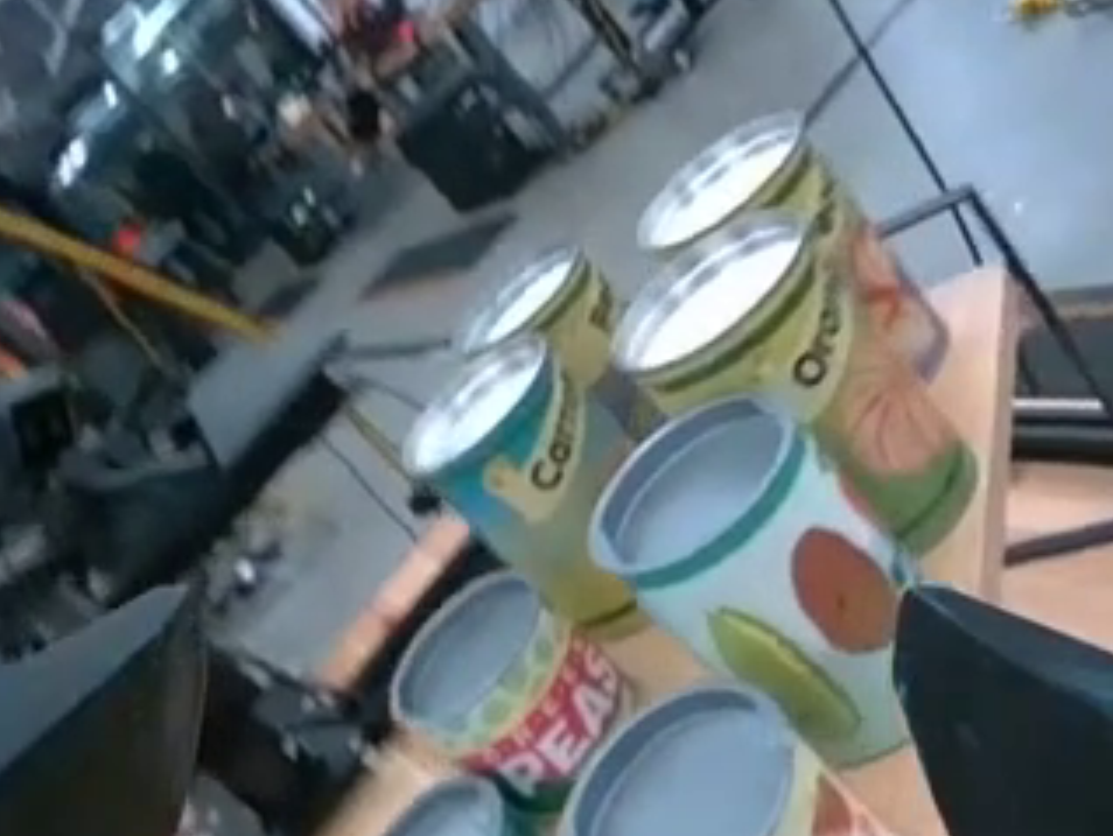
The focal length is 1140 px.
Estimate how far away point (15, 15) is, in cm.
427.7
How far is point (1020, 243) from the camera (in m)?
2.227
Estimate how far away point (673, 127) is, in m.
3.966
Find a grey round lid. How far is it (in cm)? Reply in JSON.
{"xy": [729, 169], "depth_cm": 40.0}
